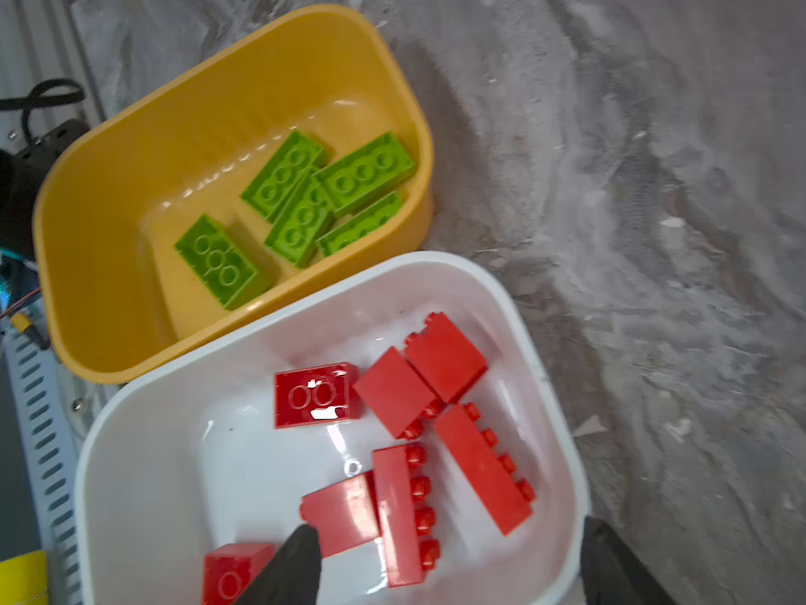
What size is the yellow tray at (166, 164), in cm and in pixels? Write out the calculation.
True size ≈ 24.2 cm
Opposite edges: (40, 275), (416, 101)
Size in pixels = sqrt((416 - 40)^2 + (275 - 101)^2) = 414 px
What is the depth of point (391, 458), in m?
0.214
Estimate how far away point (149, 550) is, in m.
0.226
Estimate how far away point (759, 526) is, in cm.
21.0
